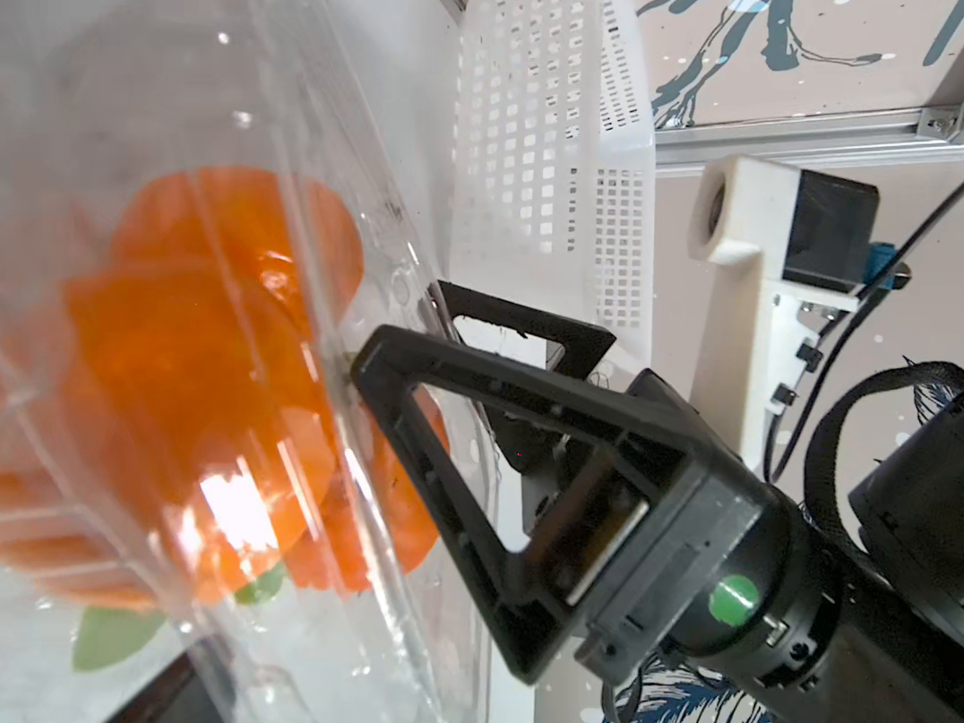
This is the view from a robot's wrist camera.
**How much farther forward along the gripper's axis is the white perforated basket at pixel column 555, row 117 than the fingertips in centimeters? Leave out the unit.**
30.3

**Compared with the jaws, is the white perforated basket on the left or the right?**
right

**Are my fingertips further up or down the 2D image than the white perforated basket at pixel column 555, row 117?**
down

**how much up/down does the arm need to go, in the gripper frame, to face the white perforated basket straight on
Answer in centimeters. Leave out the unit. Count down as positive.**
-2.4

